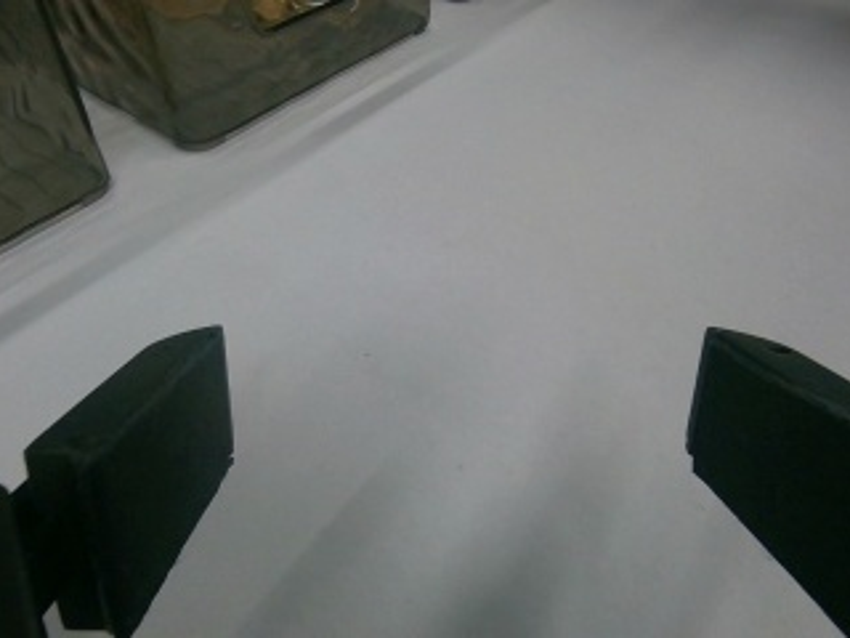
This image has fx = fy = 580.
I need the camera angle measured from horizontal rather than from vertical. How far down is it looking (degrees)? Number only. 50
